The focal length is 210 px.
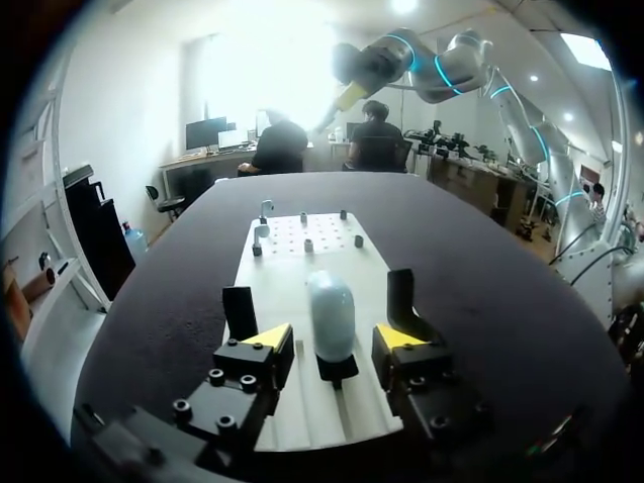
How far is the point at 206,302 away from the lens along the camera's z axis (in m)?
0.18

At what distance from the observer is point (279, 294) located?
0.596ft

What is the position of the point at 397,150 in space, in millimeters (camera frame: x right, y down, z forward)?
(596, -735, 1512)

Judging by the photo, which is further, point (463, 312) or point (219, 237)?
point (219, 237)

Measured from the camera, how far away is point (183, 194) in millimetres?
2103

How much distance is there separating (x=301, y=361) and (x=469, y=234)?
0.33 meters

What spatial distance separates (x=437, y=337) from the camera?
10.5 cm

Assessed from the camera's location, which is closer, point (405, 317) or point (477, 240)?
point (405, 317)

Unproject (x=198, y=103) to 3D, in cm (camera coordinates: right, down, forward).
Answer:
(-163.3, -180.3, 199.8)

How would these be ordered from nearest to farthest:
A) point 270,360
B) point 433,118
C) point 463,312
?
point 270,360 → point 463,312 → point 433,118

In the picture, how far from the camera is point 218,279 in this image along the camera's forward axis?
21.0 centimetres

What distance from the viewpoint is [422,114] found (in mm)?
2359

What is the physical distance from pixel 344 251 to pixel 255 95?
9.064 feet

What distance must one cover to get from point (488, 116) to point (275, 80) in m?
2.98

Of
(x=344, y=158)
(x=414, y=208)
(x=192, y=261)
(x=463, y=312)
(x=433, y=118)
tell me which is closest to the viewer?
(x=463, y=312)

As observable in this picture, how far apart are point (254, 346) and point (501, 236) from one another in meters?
0.43

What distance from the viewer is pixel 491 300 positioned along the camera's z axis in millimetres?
168

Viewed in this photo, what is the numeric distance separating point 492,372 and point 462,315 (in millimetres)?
66

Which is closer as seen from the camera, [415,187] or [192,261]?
[192,261]

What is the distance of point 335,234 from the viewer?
278mm

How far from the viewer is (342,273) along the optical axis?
20.9 centimetres

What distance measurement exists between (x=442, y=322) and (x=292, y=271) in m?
0.15

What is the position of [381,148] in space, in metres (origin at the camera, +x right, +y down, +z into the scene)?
(0.457, -0.733, 1.502)
